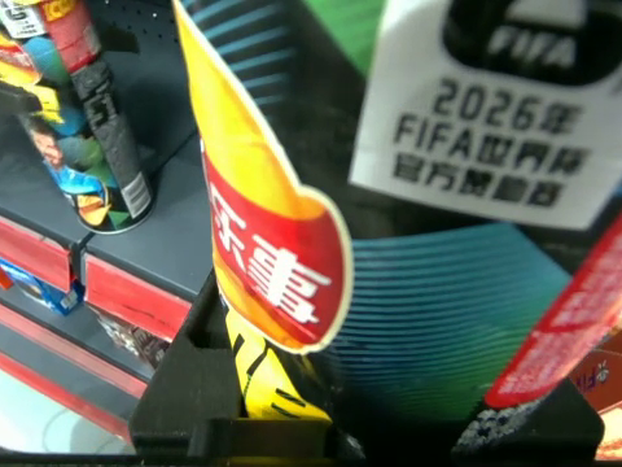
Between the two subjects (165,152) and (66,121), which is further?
(165,152)

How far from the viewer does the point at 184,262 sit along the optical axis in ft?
1.168

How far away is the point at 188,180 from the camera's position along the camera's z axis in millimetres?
413

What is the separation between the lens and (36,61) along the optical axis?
0.245 m

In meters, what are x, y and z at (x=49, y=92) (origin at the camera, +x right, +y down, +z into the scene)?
(-0.161, -0.087, 0.259)

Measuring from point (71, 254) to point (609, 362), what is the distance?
0.389 meters

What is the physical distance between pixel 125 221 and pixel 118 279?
0.051m

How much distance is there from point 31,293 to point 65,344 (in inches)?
4.38

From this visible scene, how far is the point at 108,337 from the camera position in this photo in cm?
73.4

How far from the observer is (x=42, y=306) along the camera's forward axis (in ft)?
2.502

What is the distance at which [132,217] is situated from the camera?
0.365 metres

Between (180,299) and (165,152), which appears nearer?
(180,299)

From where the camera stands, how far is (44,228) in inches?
14.58

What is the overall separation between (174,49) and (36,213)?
0.897ft

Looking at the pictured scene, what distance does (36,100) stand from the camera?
0.260 m

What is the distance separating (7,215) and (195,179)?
0.169 metres

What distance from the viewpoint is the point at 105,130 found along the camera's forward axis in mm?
298

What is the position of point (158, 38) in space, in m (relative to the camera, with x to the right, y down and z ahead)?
(-0.193, -0.248, 0.535)

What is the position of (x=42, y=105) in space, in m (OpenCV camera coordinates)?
(-0.170, -0.081, 0.265)

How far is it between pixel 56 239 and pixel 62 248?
15mm
